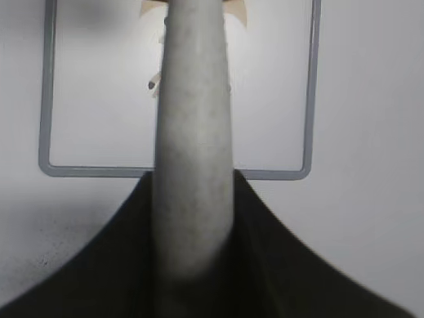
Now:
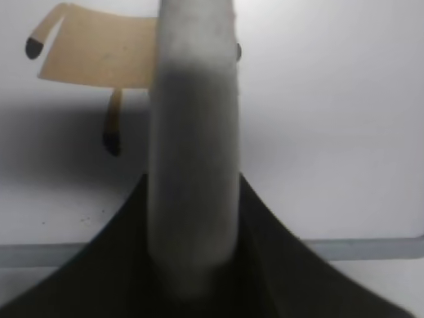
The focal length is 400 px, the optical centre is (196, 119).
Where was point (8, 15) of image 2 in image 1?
[141, 72]
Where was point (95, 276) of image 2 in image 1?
on the gripper
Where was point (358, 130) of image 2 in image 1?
[272, 121]
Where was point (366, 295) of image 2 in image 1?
on the gripper
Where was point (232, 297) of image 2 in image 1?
on the gripper
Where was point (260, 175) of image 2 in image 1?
[235, 138]
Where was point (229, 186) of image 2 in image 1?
on the gripper
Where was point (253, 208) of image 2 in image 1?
on the gripper
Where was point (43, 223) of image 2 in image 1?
[147, 156]
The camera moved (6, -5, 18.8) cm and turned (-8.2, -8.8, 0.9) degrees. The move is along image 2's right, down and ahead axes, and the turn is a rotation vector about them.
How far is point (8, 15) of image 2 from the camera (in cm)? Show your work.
In image 1: (141, 72)
Lens distortion: small
Without the rotation = (141, 72) rotated by (8.2, 8.8, -0.9) degrees = (201, 14)
Shift in x = 201 - 8 = 193 px
Pixels from centre = 201 - 196 = 5 px
Depth = (focal length * move right - pixels from centre * move ahead) / shift = (400 * 6 - 5 * 18.8) / 193 = (2400 - 94) / 193 = 2306 / 193 = 11.9 cm
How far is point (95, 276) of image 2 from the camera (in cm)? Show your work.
In image 1: it moves with the camera, so can't triangulate
Estimated depth ≈ 6.9 cm
